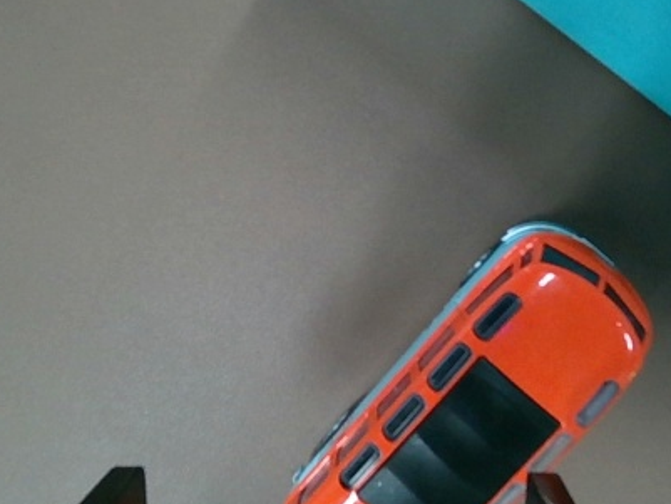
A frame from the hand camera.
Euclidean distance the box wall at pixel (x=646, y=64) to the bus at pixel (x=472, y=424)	4in
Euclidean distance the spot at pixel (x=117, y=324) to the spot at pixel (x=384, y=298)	4in
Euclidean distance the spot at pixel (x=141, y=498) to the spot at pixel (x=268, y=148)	5in
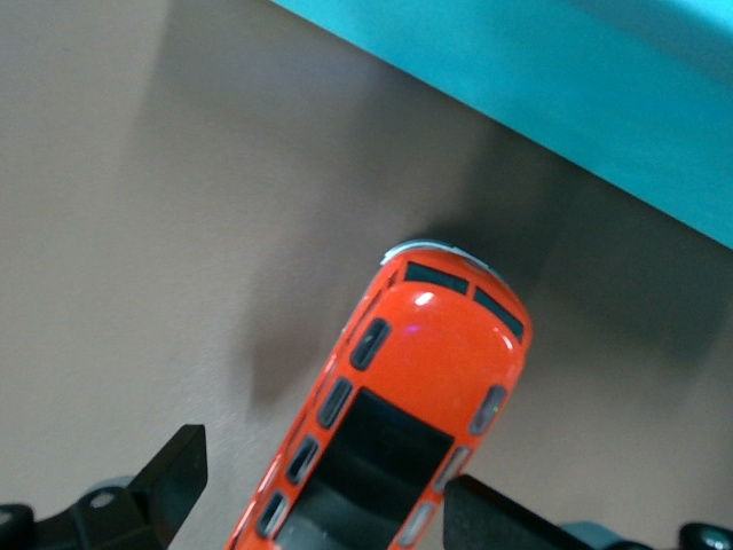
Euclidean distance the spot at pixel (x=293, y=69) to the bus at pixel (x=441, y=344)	5in
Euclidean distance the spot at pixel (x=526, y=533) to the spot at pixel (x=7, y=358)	8in
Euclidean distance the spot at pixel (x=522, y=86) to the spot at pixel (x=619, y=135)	1in
